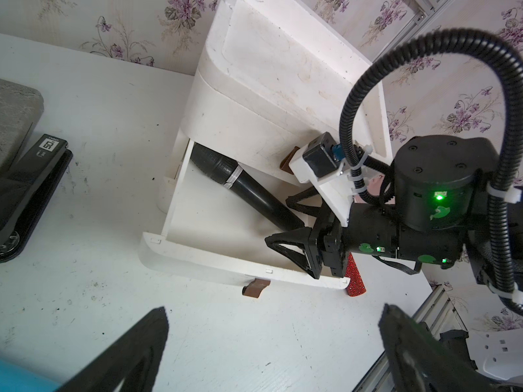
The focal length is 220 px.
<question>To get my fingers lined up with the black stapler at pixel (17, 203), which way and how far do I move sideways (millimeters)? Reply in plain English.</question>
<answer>Laterally, the black stapler at pixel (17, 203) lies away from the gripper tips by 273mm to the left.</answer>
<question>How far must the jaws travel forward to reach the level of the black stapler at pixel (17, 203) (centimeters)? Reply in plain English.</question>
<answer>In the pointing direction, the distance still to close between the jaws and the black stapler at pixel (17, 203) is 14.1cm.</answer>
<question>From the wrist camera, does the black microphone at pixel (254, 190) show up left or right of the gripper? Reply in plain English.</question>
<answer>With respect to the fingers, the black microphone at pixel (254, 190) is located on the left.</answer>
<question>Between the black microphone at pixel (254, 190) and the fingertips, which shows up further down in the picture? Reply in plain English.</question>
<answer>The fingertips are further down in the picture.</answer>
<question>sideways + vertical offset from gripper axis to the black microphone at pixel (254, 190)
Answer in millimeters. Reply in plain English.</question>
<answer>To center the black microphone at pixel (254, 190) on the tool axis, the gripper moves 31mm to the left and 53mm down.</answer>
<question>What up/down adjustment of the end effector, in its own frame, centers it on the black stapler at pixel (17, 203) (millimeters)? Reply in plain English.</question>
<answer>The TCP, moving up or down in the gripper's own frame to center on the black stapler at pixel (17, 203), needs to go 26mm down.</answer>
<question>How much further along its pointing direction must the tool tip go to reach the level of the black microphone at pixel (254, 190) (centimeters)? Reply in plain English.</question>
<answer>Along where the gripper points, the separation between its tips and the black microphone at pixel (254, 190) is 22.3cm.</answer>
